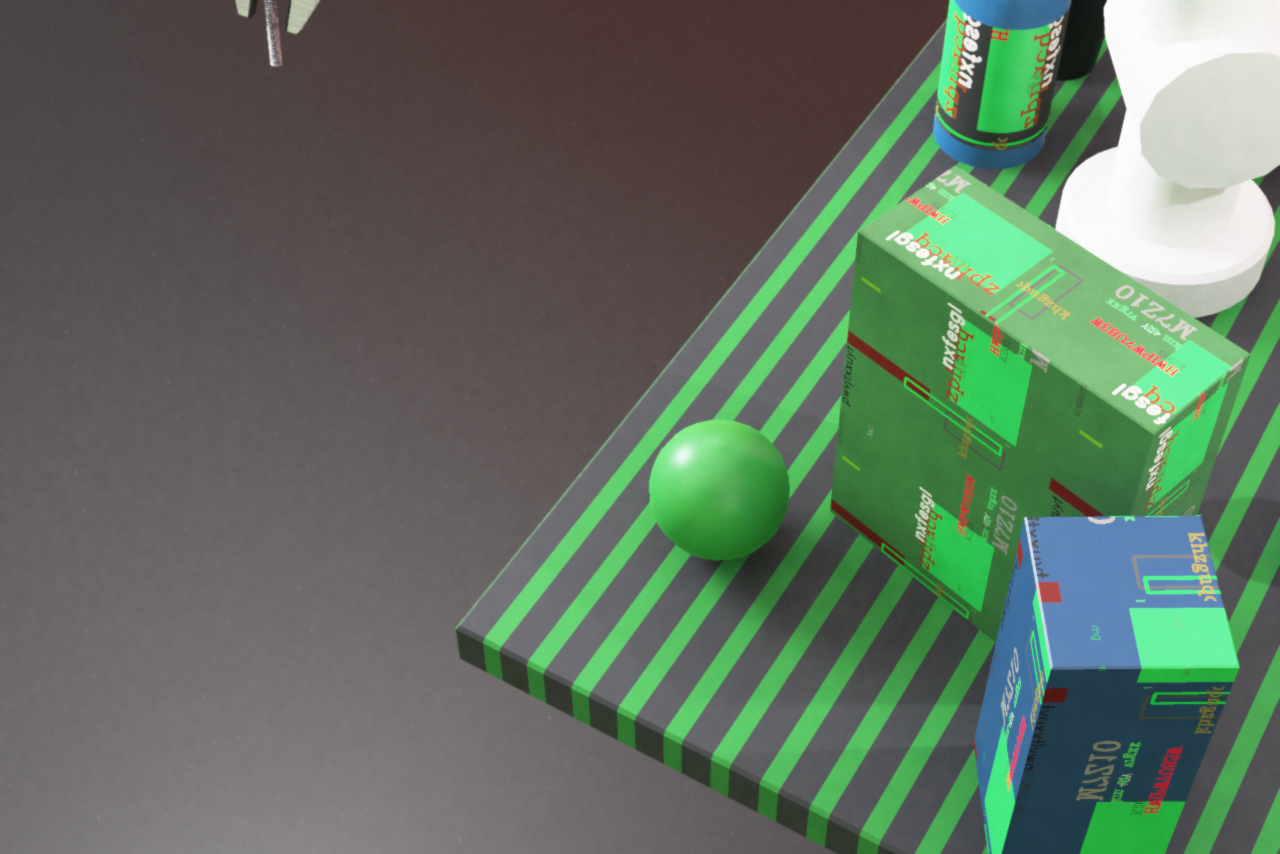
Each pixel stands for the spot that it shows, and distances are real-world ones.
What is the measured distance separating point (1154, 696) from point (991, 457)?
0.509ft

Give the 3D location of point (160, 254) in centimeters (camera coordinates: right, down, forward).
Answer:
(-62.1, -22.3, 244.1)

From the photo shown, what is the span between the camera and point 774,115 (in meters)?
2.607

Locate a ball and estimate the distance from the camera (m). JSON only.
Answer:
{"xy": [719, 490], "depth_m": 0.907}

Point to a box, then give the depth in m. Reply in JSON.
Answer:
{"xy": [1011, 391], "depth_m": 0.805}

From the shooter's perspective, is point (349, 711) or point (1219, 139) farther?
point (349, 711)

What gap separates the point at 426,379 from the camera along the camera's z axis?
229.0 centimetres

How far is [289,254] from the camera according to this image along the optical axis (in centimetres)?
243.8

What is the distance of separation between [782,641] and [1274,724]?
235 millimetres

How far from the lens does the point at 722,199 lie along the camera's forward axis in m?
2.495

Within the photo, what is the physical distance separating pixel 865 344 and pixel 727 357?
18.8 cm

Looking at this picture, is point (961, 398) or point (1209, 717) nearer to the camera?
point (1209, 717)

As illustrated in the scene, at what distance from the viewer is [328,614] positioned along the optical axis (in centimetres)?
206.2

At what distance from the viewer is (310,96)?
2.648m

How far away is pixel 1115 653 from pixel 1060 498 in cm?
12.1

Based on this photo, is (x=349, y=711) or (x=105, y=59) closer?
(x=349, y=711)

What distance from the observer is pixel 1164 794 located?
77.7 centimetres

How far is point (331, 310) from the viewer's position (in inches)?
93.29

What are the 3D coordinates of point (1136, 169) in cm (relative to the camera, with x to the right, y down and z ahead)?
(27.2, -14.1, 103.1)
